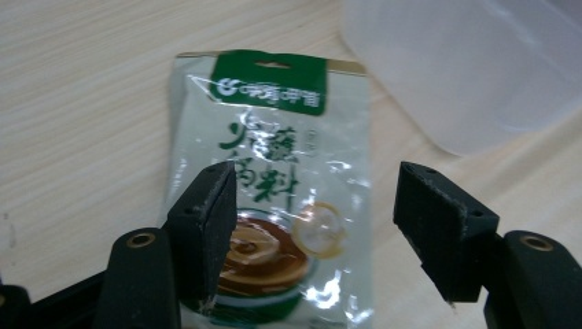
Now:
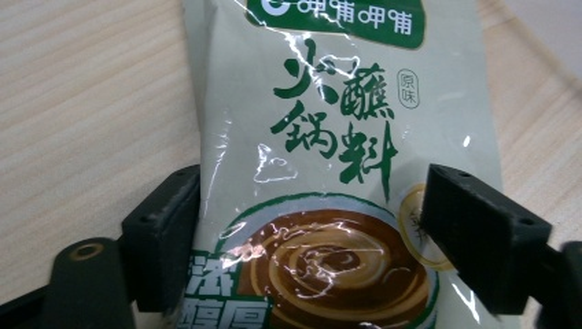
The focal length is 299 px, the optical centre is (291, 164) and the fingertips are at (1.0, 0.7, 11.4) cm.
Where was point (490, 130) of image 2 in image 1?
[369, 171]
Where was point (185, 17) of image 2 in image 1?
[170, 94]
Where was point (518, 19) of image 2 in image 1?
[394, 97]
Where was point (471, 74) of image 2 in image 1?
[358, 133]
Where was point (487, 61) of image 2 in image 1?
[372, 123]
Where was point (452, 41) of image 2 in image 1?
[346, 111]
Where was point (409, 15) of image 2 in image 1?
[317, 94]
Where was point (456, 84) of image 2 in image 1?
[346, 139]
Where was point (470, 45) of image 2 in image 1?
[359, 113]
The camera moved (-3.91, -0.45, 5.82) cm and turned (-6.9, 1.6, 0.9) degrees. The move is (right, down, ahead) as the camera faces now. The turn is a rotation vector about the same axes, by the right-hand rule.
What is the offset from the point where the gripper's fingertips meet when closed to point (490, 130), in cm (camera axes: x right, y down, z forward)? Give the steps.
Same point in image 1: (369, 171)
Lens distortion: small
Corrected for the turn = (369, 171) rotated by (6.9, -1.6, -0.9) degrees = (360, 134)
Shift in x = 360 - 490 = -130 px
Pixels from centre = 360 - 291 = 69 px
Depth = (focal length * move right - pixels from centre * move ahead) / shift = (299 * (-3.91) - 69 * 5.82) / (-130) = (-1169.09 - 401.58) / (-130) = -1570.67 / (-130) = 12.1 cm
Right of the camera = (x - centre x) * depth / focal length = (490 - 291) * 12.1 / 299 = 8.1 cm
Down from the camera = (y - centre y) * depth / focal length = (130 - 164) * 12.1 / 299 = -1.4 cm
Offset = (right, down, depth) - fingertips = (8.1, -1.4, 12.1) - (1.0, 0.7, 11.4) = (7.1, -2.1, 0.7) cm
Between the fingers? no
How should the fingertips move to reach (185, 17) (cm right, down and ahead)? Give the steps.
Same point in image 1: (170, 94)
Lens distortion: small
Corrected for the turn = (170, 94) rotated by (6.9, -1.6, -0.9) degrees = (154, 56)
Shift in y = 56 - 17 = 39 px
Pixels from centre = 56 - 164 = -108 px
Depth = (focal length * move down - pixels from centre * move ahead) / shift = (299 * (-0.45) - (-108) * 5.82) / 39 = (-134.55 - (-628.56)) / 39 = 494.01 / 39 = 12.7 cm
Right of the camera = (x - centre x) * depth / focal length = (185 - 291) * 12.7 / 299 = -4.5 cm
Down from the camera = (y - centre y) * depth / focal length = (17 - 164) * 12.7 / 299 = -6.2 cm
Offset = (right, down, depth) - fingertips = (-4.5, -6.2, 12.7) - (1.0, 0.7, 11.4) = (-5.5, -6.9, 1.3) cm
Between the fingers? no
